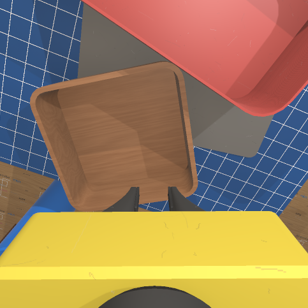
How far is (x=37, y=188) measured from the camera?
1.455m

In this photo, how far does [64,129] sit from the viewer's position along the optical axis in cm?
28.3

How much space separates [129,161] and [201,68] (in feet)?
0.516

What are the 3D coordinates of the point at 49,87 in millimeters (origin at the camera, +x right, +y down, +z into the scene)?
(-108, -69, 220)

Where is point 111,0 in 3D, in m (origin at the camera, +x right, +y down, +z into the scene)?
(-0.047, -0.169, 0.233)

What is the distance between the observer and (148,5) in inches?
9.22

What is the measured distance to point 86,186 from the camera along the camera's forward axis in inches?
12.58

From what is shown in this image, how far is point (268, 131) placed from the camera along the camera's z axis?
0.976 ft

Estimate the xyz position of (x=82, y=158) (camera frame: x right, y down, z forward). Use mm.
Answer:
(-103, 6, 314)

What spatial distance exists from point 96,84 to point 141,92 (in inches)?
2.24

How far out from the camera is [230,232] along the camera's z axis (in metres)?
0.081

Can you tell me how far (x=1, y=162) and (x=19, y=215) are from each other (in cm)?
42.0

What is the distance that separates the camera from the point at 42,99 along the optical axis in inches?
9.46

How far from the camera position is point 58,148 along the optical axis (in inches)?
10.32

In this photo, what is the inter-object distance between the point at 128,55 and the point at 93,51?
0.043 meters

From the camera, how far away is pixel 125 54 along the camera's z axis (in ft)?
0.847

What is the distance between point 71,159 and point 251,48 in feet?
0.862

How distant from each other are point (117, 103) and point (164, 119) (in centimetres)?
6.5
